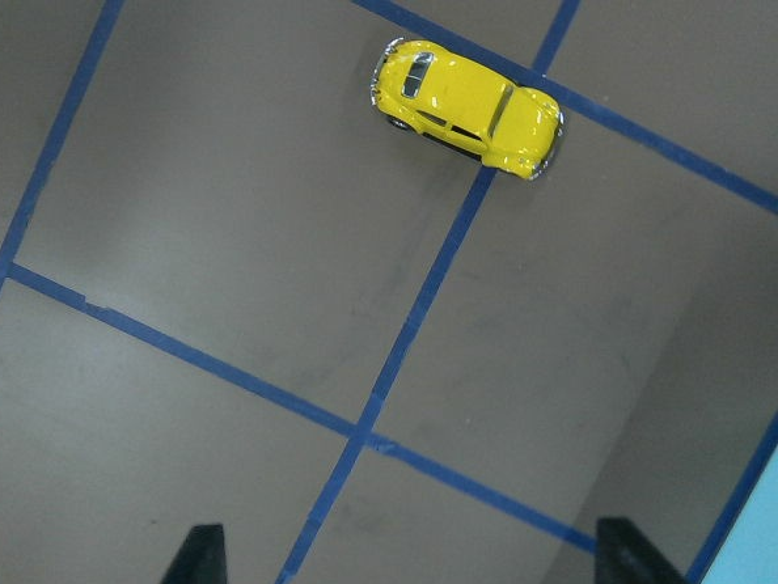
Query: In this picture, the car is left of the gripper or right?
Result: right
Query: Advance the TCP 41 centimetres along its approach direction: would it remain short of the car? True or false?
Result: false
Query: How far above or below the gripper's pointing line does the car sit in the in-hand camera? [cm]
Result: 15.9 up
